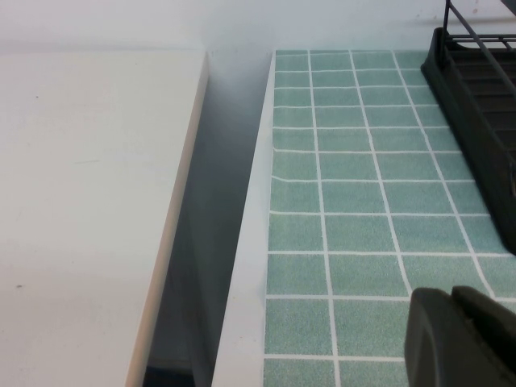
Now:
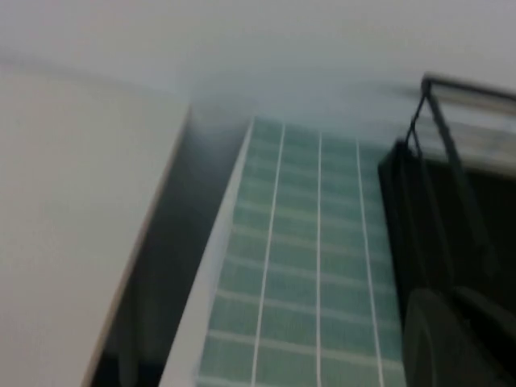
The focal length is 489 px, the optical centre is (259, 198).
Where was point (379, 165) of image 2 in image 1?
[422, 67]
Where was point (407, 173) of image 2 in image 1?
[457, 62]
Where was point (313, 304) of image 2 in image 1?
[380, 208]
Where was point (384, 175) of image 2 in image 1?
[430, 72]
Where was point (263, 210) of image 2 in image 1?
[303, 132]
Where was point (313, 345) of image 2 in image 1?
[390, 249]
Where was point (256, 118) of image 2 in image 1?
[278, 51]
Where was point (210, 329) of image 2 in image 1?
[271, 251]
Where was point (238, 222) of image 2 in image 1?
[279, 148]
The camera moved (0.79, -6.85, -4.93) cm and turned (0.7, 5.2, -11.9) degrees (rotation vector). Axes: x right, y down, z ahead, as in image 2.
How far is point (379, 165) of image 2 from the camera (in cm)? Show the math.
In image 1: (422, 67)
Lens distortion: small
Corrected for the turn = (422, 67) rotated by (-0.7, -5.2, 11.9) degrees = (396, 108)
Disparity in y = 108 - 165 = -57 px
Pixels from centre = 108 - 198 = -90 px
Depth = (focal length * move down - pixels from centre * move ahead) / disparity = (489 * (-6.85) - (-90) * (-4.93)) / (-57) = (-3349.65 - 443.7) / (-57) = -3793.35 / (-57) = 66.5 cm
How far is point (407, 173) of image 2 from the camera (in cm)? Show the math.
In image 1: (457, 62)
Lens distortion: small
Corrected for the turn = (457, 62) rotated by (-0.7, -5.2, 11.9) degrees = (429, 110)
Disparity in y = 110 - 173 = -63 px
Pixels from centre = 110 - 198 = -88 px
Depth = (focal length * move down - pixels from centre * move ahead) / disparity = (489 * (-6.85) - (-88) * (-4.93)) / (-63) = (-3349.65 - 433.84) / (-63) = -3783.49 / (-63) = 60.1 cm
